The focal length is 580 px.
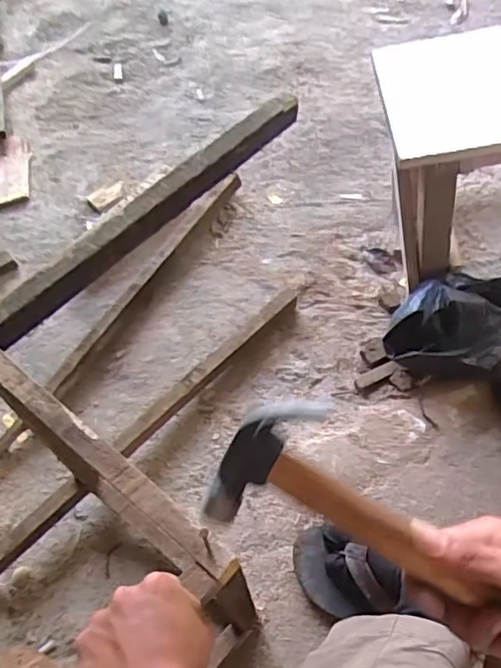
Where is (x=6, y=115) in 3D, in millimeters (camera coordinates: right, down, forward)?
(-467, -406, 1274)

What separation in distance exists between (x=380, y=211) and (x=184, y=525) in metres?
0.77

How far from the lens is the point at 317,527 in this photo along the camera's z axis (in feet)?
2.36

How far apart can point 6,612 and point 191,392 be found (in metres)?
0.38

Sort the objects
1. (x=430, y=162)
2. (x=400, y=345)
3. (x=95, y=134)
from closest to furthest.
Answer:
(x=430, y=162)
(x=400, y=345)
(x=95, y=134)

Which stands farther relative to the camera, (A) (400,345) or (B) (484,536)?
(A) (400,345)

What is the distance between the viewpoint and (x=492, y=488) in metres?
0.72

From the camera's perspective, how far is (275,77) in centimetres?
126.3

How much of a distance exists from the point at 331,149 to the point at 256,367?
0.48m

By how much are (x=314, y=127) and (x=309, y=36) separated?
25.4cm

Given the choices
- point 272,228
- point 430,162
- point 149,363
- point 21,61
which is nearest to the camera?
point 430,162

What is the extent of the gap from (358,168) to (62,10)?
85.0 cm

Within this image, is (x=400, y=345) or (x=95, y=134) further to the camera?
(x=95, y=134)

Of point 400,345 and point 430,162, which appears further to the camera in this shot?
point 400,345

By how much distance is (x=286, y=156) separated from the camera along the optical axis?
1.15 meters

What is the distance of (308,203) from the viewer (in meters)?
1.08

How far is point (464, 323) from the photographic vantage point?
794mm

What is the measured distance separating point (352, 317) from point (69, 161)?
639mm

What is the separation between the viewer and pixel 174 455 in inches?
32.06

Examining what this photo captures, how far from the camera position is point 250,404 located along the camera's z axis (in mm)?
853

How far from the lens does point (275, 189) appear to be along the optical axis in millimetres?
1113

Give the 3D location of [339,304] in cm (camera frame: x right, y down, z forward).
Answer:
(14.3, -4.1, 94.5)

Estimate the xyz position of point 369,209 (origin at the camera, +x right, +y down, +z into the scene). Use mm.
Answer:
(208, -206, 1055)
